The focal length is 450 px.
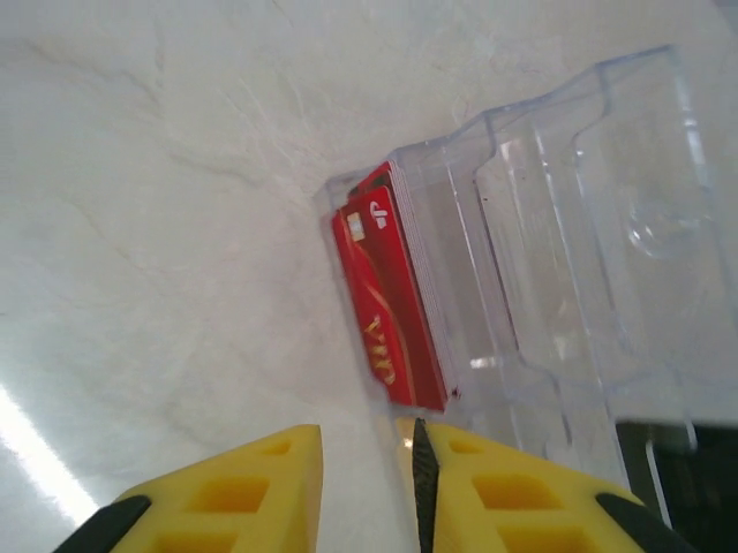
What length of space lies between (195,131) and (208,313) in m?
0.082

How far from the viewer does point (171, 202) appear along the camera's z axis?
0.655ft

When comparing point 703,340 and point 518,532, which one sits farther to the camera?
point 703,340

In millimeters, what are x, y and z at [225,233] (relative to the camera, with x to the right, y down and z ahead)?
(-62, -20, 203)

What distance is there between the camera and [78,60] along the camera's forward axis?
0.639ft

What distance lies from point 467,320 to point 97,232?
0.171 metres

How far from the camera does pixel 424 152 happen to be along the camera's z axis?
214 mm

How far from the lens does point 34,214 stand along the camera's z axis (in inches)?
7.56

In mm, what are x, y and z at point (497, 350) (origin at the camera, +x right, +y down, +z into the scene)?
(65, 35, 218)

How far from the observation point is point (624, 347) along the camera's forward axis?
8.98 inches

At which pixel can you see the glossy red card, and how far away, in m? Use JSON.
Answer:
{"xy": [386, 304], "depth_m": 0.178}

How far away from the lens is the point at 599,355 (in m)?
0.226

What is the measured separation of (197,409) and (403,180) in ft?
0.440

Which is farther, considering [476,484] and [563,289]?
[563,289]

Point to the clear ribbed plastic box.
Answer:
(577, 173)

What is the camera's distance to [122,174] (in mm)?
197

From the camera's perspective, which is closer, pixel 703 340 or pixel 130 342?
pixel 130 342

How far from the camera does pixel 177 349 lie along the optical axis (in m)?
0.200
